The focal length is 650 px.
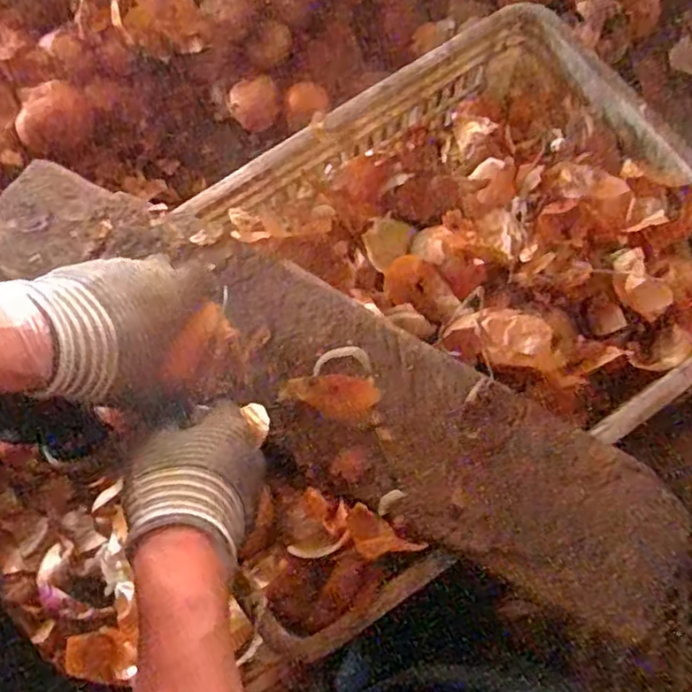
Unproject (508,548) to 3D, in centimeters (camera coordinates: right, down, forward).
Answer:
(11.4, 14.2, 45.5)

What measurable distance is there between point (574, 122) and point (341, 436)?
35.1 centimetres

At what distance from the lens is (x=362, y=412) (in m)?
0.484

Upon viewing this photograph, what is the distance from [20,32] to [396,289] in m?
0.687

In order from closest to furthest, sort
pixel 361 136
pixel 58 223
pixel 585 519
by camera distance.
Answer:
1. pixel 585 519
2. pixel 58 223
3. pixel 361 136

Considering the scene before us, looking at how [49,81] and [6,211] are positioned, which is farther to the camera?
[49,81]

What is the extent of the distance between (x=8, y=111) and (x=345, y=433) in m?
0.696

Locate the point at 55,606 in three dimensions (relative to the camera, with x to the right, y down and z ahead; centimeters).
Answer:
(-32.0, 28.7, 70.7)

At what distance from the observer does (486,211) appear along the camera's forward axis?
576mm

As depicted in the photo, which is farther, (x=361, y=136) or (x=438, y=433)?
(x=361, y=136)

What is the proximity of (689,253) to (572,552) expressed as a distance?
0.278 meters

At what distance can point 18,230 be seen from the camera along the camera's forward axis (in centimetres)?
53.5

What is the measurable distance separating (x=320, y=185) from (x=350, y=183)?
0.032 meters

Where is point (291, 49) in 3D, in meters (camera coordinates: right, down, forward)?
(-0.075, -0.408, 0.910)

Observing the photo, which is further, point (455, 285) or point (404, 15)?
point (404, 15)

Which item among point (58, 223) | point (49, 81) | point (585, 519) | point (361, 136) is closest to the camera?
point (585, 519)

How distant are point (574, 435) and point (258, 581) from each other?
0.845 feet

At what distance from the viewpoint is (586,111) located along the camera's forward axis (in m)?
0.582

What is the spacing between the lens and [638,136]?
0.578 metres

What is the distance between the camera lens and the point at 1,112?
2.844 feet

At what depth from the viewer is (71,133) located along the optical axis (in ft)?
2.832

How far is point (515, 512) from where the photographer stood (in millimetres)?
461

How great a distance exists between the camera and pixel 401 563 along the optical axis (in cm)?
46.8
